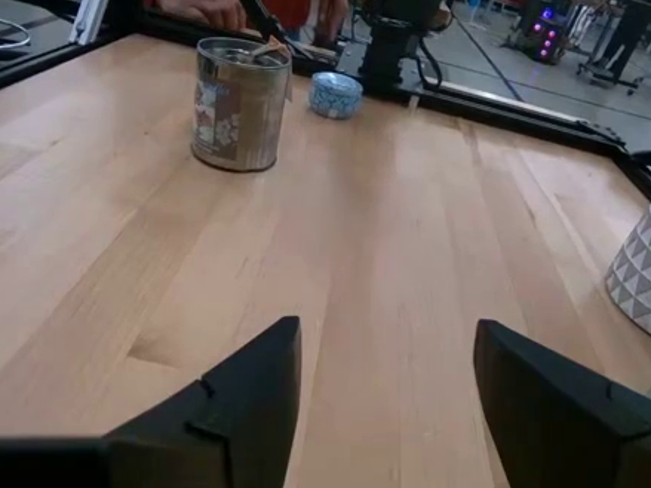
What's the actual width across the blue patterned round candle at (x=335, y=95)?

2.3 in

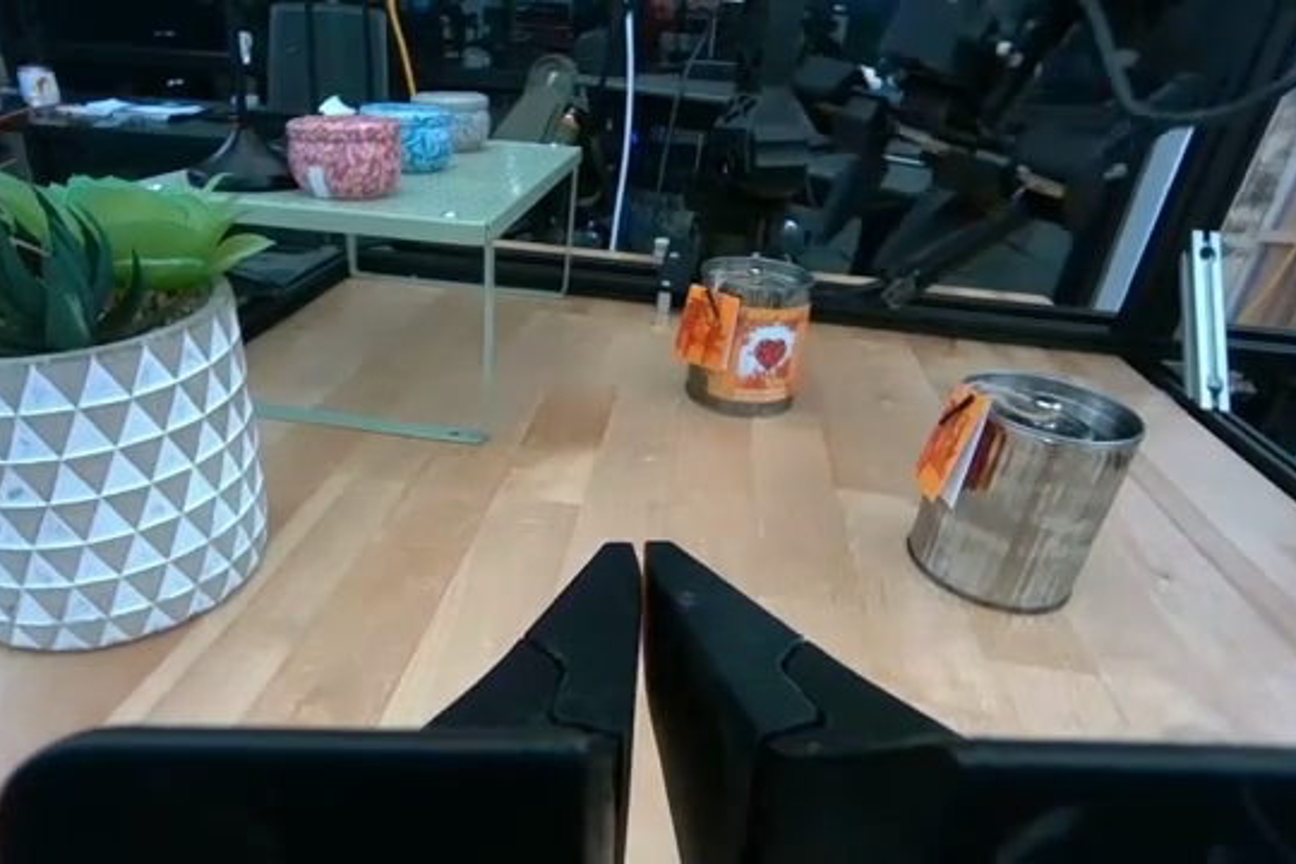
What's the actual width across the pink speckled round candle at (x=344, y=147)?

1.7 in

